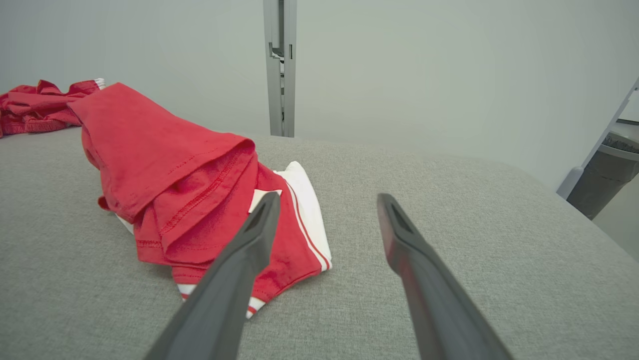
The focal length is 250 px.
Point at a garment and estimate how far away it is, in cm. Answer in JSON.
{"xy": [185, 178], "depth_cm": 21.7}
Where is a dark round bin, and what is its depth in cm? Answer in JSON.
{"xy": [595, 186], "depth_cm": 81.0}
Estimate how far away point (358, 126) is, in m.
0.745
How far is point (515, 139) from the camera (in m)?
0.735
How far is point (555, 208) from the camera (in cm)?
34.1
